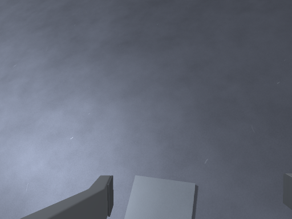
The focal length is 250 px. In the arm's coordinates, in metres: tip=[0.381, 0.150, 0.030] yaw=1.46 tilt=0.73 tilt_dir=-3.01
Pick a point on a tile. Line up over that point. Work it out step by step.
Tile: at (160, 199)
Spot straight below the gripper: (201, 214)
Offset right in the image: about -0.030 m
Offset up in the image: about 0.012 m
Image right, in the arm's axes = (cos(yaw), sin(yaw)) = (cos(1.46), sin(1.46)) = (0.111, 0.994)
Image up, in the arm's axes = (-sin(yaw), cos(yaw)) = (-0.994, 0.111)
Move = offset right * image right + offset up * image up = -0.030 * (0.111, 0.994) + 0.012 * (-0.994, 0.111) = (-0.015, -0.028) m
Goal = tip + move = (0.381, 0.150) + (-0.015, -0.028) = (0.366, 0.122) m
Length of the move = sqrt((-0.015)^2 + (-0.028)^2) = 0.032 m
Already lined up (within 0.02 m)? 0.032 >= 0.02, so no
